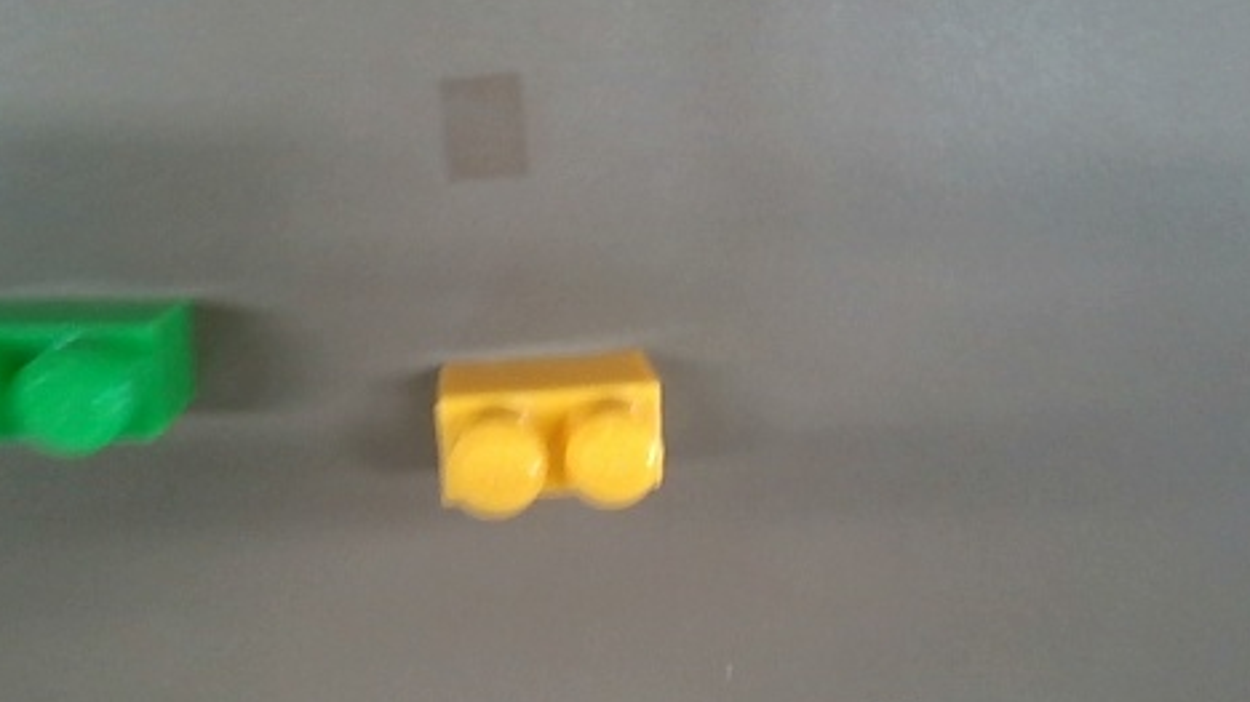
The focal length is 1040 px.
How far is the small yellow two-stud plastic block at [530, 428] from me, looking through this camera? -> Somewhere near 28.8 centimeters.
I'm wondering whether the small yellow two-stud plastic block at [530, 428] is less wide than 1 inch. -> no
